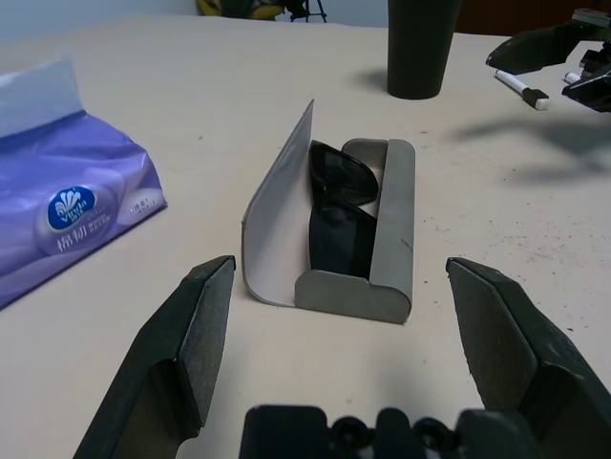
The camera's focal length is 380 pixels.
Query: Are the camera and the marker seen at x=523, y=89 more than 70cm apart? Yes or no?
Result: No.
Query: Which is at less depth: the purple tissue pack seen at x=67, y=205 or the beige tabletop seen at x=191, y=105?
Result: purple tissue pack
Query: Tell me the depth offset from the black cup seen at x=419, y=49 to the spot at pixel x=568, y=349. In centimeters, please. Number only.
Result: -30.2
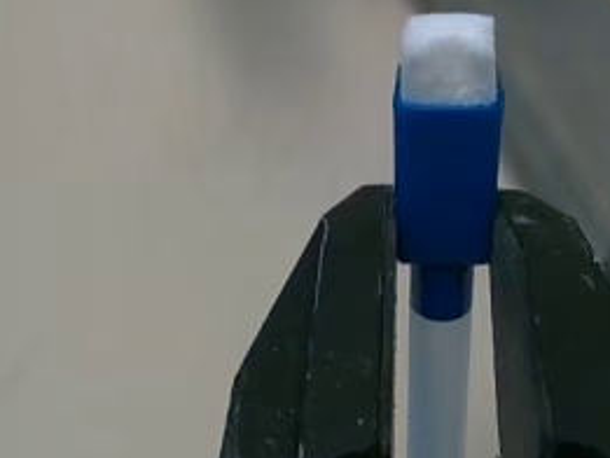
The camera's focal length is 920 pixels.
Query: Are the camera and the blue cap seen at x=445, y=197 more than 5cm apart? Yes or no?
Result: Yes.
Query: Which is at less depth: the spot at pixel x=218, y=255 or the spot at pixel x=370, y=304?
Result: spot at pixel x=370, y=304
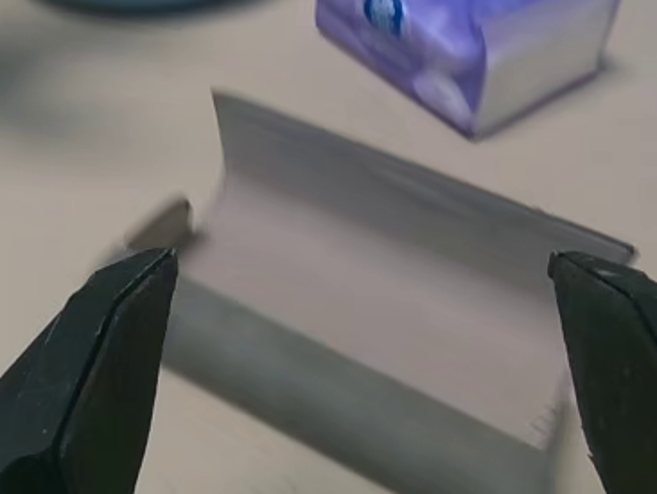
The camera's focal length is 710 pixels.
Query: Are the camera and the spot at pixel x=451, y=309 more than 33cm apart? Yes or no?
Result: No.
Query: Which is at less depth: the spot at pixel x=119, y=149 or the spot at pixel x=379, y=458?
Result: spot at pixel x=379, y=458
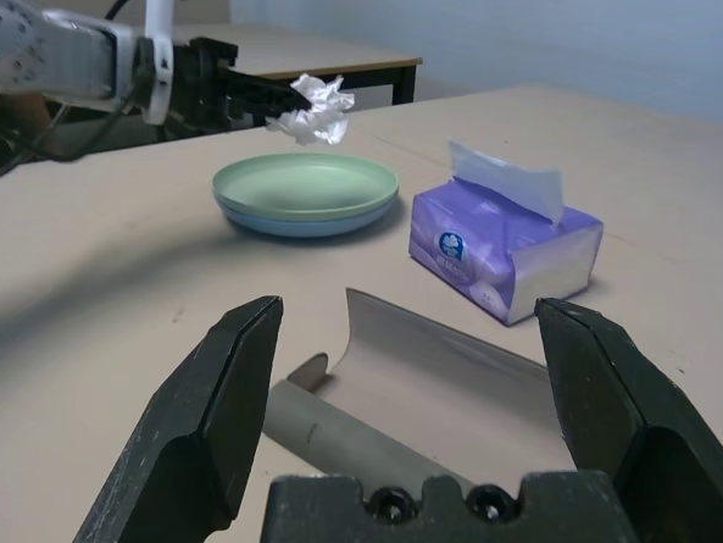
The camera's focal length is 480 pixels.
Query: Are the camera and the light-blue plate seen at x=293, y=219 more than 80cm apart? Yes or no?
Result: No.
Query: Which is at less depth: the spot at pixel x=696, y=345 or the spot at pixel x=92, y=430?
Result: spot at pixel x=92, y=430
